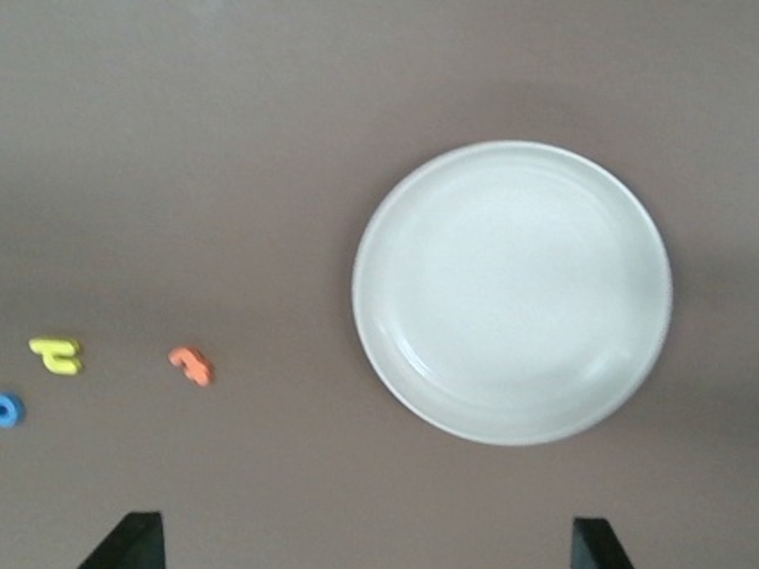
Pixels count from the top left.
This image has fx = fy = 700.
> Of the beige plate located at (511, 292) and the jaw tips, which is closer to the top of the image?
The beige plate located at (511, 292).
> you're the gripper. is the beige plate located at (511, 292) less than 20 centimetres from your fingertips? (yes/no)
No.
